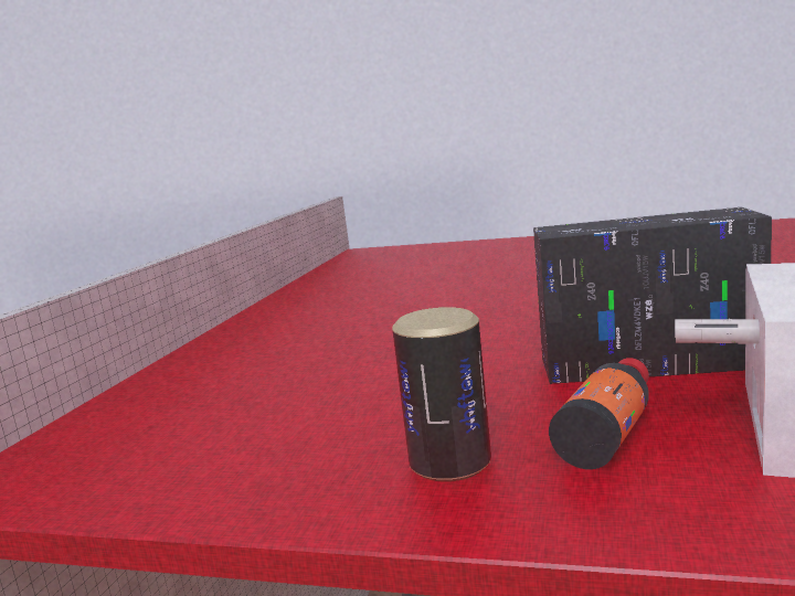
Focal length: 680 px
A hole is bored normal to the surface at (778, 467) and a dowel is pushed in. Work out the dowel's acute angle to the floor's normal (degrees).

90

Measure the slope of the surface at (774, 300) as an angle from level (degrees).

0

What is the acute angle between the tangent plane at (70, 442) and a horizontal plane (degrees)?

0

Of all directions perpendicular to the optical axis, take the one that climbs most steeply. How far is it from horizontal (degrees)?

76

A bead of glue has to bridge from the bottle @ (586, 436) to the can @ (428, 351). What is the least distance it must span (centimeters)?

4.6

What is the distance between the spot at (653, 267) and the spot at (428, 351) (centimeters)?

27.3

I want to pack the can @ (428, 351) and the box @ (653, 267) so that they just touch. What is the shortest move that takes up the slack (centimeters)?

14.5

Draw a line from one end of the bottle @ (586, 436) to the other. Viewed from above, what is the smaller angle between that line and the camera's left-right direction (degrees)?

56

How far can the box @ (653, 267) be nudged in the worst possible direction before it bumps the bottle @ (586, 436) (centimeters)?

4.4

